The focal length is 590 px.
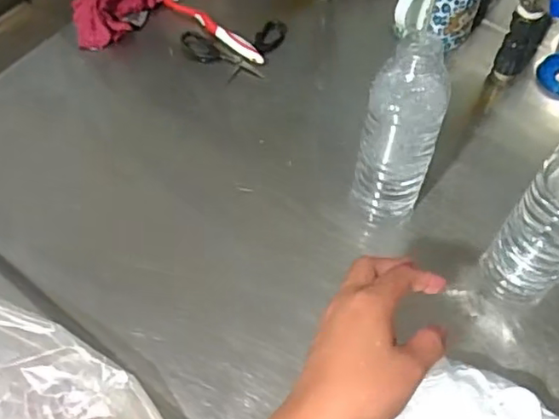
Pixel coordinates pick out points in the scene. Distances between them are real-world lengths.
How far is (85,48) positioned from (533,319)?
0.56 m

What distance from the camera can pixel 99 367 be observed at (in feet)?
1.57

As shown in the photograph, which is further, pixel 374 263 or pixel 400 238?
pixel 400 238

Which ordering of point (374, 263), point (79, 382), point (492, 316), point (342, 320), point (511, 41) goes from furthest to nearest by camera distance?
point (511, 41)
point (492, 316)
point (79, 382)
point (374, 263)
point (342, 320)

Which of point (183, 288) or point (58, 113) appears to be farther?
point (58, 113)

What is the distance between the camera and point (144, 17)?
731 mm

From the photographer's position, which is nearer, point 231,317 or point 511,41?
point 231,317

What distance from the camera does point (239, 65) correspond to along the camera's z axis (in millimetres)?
684

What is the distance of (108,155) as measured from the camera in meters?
0.62

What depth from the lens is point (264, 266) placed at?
0.57 m

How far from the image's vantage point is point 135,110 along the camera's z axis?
0.65 metres

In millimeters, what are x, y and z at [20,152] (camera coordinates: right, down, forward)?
(-275, -60, 629)

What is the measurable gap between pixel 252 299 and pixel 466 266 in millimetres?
202

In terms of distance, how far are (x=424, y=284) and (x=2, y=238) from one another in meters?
0.40

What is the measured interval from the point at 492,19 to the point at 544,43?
0.07 meters

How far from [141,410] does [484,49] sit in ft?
1.83

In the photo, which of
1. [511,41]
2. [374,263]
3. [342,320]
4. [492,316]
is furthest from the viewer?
[511,41]

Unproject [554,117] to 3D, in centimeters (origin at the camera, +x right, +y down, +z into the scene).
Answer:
(30.7, -10.2, 66.4)

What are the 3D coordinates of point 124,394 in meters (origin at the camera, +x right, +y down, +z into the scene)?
(-0.122, 0.147, 0.470)

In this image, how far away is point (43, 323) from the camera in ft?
1.61

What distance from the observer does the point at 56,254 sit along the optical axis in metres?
0.56

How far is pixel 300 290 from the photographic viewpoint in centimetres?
55.9

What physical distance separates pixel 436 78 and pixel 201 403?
317 mm
